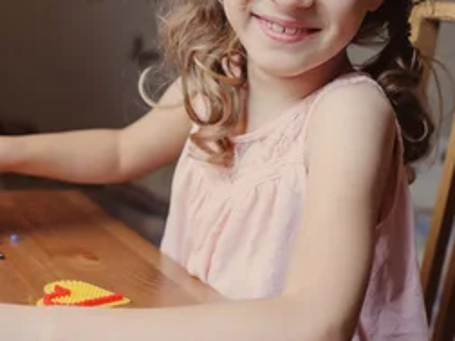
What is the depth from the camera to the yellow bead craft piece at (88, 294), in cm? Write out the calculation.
Opposite edges: (38, 298), (129, 301)
Physical span across the view ≈ 7.6 cm
Span in the image = √((129 - 38)² + (301 - 298)²) = 91 px
Focal length ≈ 950 px
Depth = focal length · physical span / span in the image = 950 · 7.6 / 91 = 79.3 cm
